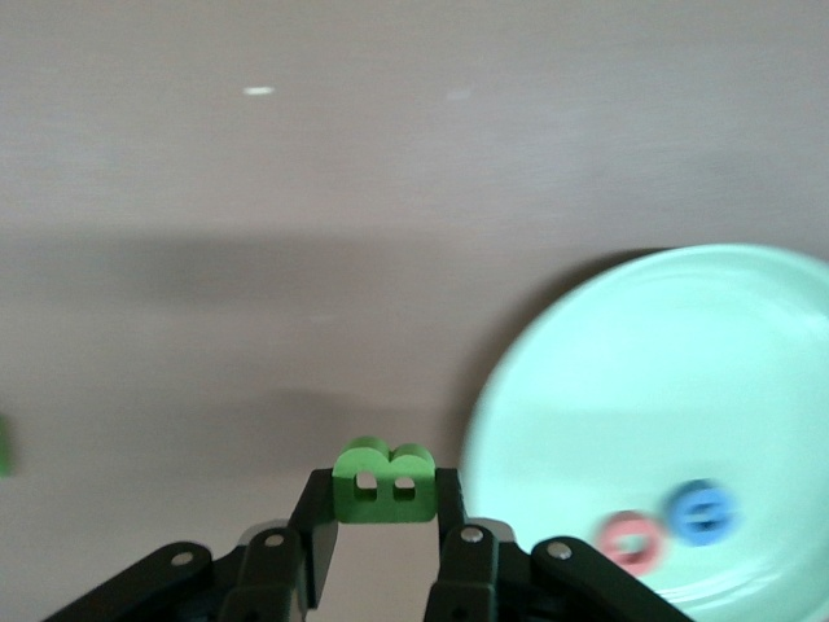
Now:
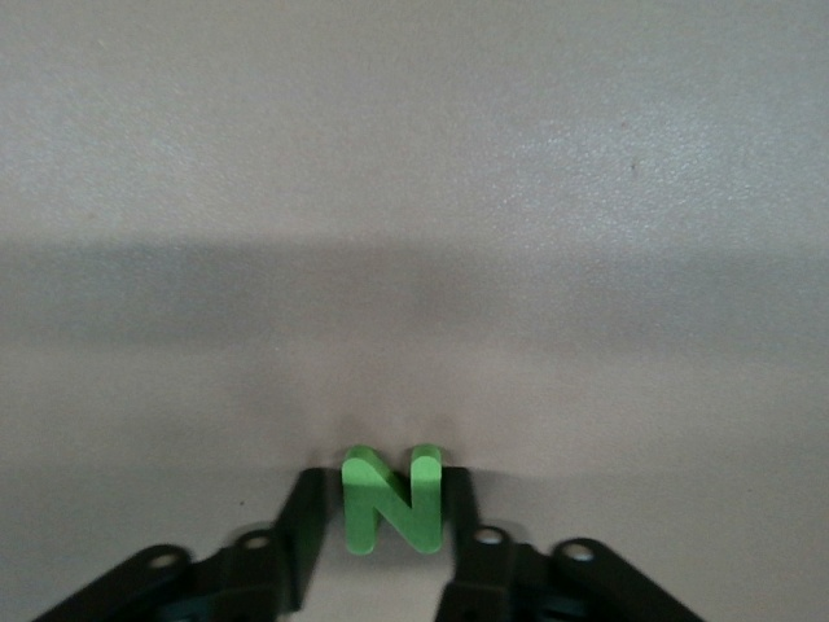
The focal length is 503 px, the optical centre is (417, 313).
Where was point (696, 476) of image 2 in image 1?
[173, 430]
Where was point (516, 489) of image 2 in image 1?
[52, 440]
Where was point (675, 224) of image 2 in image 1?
[126, 263]
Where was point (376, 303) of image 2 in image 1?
out of view
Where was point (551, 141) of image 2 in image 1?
[32, 209]
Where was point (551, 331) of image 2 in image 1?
[55, 334]
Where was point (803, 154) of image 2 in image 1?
[203, 216]
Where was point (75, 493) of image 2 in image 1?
out of view
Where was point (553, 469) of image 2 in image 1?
[75, 426]
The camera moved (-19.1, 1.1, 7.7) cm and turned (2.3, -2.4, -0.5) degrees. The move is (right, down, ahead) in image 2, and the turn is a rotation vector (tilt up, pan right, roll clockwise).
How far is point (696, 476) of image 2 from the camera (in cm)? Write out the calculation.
In image 1: (173, 430)
Lens distortion: small
Without the rotation = (173, 430) rotated by (-2.3, 2.4, 0.5) degrees = (195, 447)
Shift in x = 195 - 696 = -501 px
Pixels from centre = 195 - 417 = -222 px
Depth = (focal length · move right - pixels from centre · move ahead) / shift = (503 · (-19.1) - (-222) · 7.7) / (-501) = (-9607.3 - (-1709.4)) / (-501) = -7897.9 / (-501) = 15.8 cm
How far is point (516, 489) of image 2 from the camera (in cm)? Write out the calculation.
In image 1: (52, 440)
Lens distortion: small
Without the rotation = (52, 440) rotated by (-2.3, 2.4, 0.5) degrees = (78, 455)
Shift in x = 78 - 516 = -438 px
Pixels from centre = 78 - 417 = -339 px
Depth = (focal length · move right - pixels from centre · move ahead) / shift = (503 · (-19.1) - (-339) · 7.7) / (-438) = (-9607.3 - (-2610.3)) / (-438) = -6997 / (-438) = 16.0 cm
